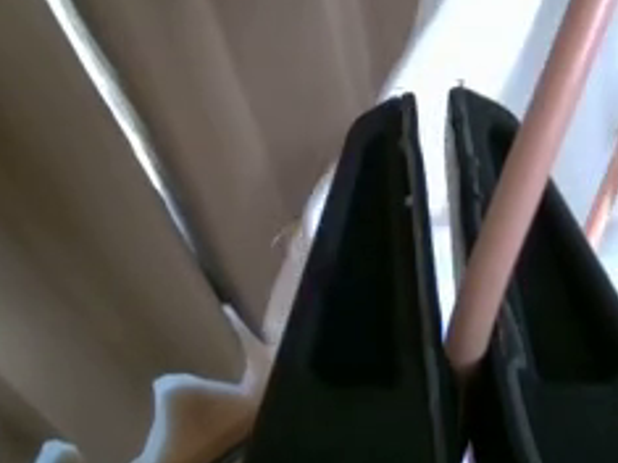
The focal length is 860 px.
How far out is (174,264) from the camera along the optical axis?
980 millimetres

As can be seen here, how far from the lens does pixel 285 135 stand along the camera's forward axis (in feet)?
3.027

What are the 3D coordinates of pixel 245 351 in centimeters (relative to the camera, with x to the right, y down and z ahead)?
(-8.9, 16.9, 123.8)

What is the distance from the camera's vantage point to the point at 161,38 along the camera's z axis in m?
0.710

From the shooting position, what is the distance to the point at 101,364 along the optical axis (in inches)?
42.65

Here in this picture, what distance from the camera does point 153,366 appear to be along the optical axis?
120.4 cm

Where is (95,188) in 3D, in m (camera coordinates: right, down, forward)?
(-0.200, -0.042, 0.812)

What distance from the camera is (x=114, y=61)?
696 mm

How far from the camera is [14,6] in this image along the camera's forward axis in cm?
60.9

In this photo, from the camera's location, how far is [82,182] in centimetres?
80.1

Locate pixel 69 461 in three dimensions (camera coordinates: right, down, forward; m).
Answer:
(-0.331, 0.318, 1.228)

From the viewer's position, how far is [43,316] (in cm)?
92.9
